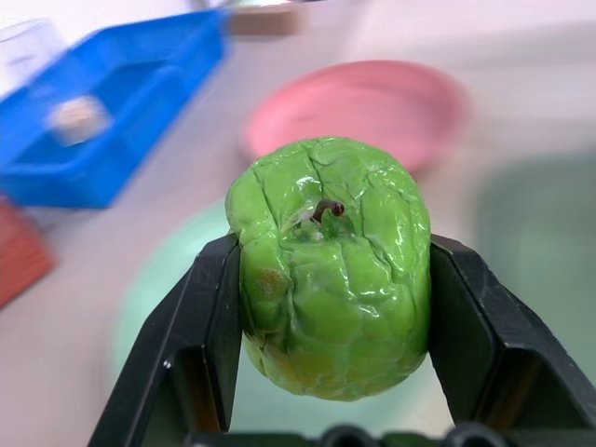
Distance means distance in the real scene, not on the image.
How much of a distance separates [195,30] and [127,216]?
1.122 ft

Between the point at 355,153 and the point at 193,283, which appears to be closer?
the point at 193,283

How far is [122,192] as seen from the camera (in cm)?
36.6

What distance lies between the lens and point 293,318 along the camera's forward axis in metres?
0.078

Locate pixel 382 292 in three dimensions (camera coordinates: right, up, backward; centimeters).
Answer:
(1.7, -1.4, -7.5)

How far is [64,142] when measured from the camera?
17.63 inches

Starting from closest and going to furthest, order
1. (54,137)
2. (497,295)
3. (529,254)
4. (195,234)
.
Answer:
1. (497,295)
2. (529,254)
3. (195,234)
4. (54,137)

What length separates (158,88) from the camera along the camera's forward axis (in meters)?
0.385

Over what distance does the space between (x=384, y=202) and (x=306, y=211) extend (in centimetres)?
1.8

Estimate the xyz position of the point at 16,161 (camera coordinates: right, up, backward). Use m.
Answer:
(-0.325, 0.072, -0.420)

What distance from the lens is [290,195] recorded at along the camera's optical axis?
9.1cm

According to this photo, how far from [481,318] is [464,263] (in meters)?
0.014

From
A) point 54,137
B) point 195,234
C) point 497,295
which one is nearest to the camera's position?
point 497,295

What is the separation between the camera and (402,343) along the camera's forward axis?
0.077 meters

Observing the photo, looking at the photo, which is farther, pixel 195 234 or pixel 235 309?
pixel 195 234

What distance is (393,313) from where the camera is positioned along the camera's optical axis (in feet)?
0.245

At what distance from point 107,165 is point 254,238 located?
0.306 metres

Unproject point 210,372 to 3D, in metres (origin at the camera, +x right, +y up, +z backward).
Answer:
(-0.015, -0.025, -0.062)

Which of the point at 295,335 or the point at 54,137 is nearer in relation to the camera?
the point at 295,335

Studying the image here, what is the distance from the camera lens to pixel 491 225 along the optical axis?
23.3 cm

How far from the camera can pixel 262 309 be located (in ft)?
0.266

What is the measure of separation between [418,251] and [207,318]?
0.154 feet

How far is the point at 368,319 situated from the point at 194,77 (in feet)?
1.510
